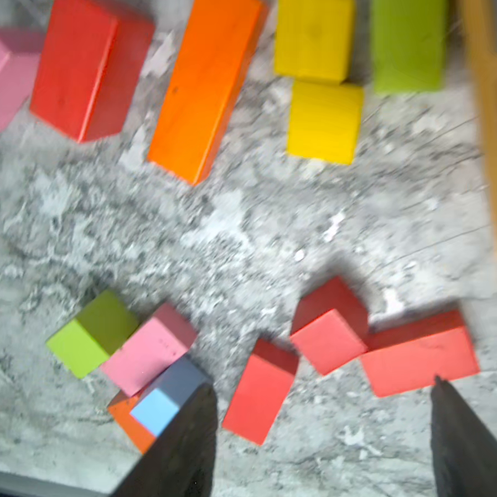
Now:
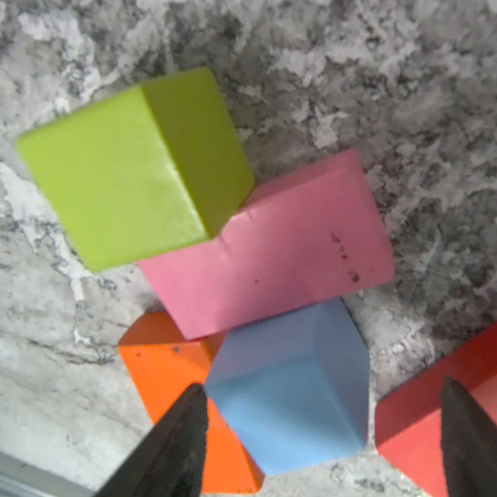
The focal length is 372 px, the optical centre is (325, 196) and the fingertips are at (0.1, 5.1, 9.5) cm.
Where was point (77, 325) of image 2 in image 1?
[95, 404]
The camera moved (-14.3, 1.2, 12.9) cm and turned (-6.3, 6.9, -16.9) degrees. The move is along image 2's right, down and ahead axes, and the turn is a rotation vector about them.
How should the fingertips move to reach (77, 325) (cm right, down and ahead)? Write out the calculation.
In image 1: (95, 404)
Lens distortion: small
Corrected for the turn = (95, 404) rotated by (6.3, -6.9, 16.9) degrees = (-8, 286)
Disparity in x = -8 - 77 = -85 px
Pixels from centre = -8 - 325 = -333 px
Depth = (focal length · move right - pixels from centre · move ahead) / disparity = (372 · (-14.3) - (-333) · 12.9) / (-85) = (-5319.6 - (-4295.7)) / (-85) = -1023.9 / (-85) = 12.0 cm
Right of the camera ≈ -8.0 cm
Down from the camera ≈ 3.9 cm
From the fingertips = (right, down, depth) - fingertips = (-8.0, 3.9, 12.0) - (0.1, 5.1, 9.5) = (-8.1, -1.2, 2.5) cm
Between the fingers? no
